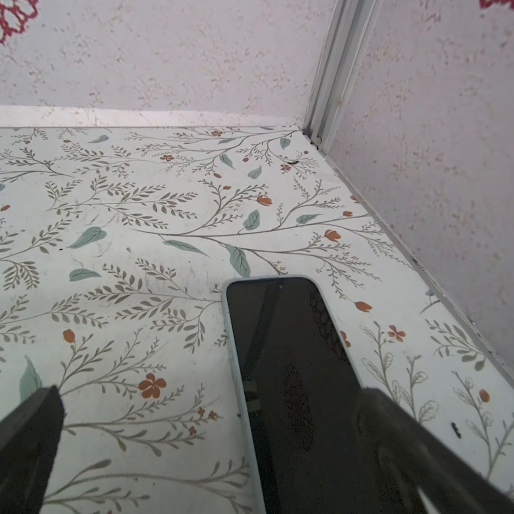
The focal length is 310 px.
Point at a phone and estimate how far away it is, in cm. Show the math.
Position in the image: (295, 378)
Endpoints: (239, 406), (360, 385)
Apparent size = √((360 − 239)² + (406 − 385)²) = 123 px
Real size ≈ 7.7 cm
Distance = focal length × real size ÷ apparent size = 310 × 7.7 ÷ 123 = 19.4 cm
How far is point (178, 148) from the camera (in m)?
0.388
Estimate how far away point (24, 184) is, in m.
0.309
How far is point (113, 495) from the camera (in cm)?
14.7
